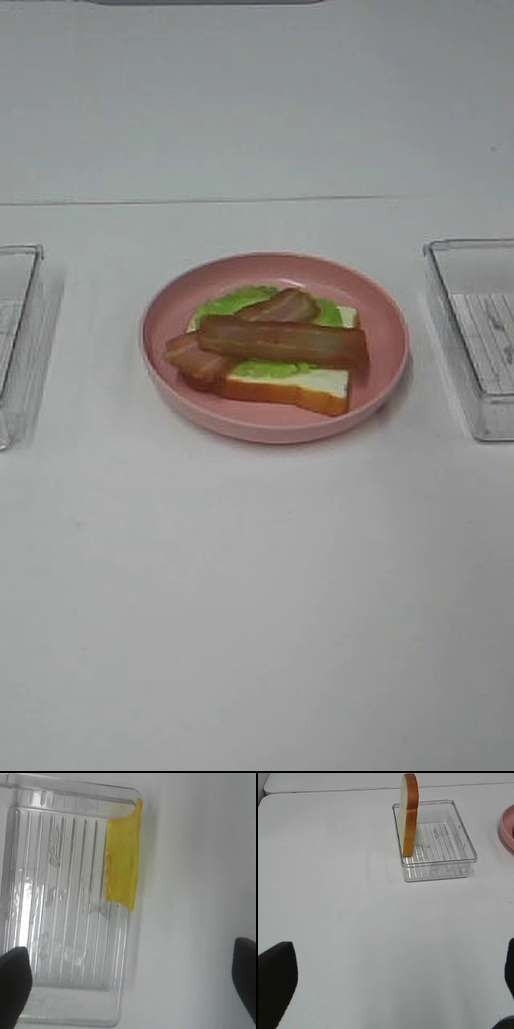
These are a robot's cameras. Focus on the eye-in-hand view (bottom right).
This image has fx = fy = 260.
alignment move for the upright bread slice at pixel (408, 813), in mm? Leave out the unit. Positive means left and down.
-19, -34
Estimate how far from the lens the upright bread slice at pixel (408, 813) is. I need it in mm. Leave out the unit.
455
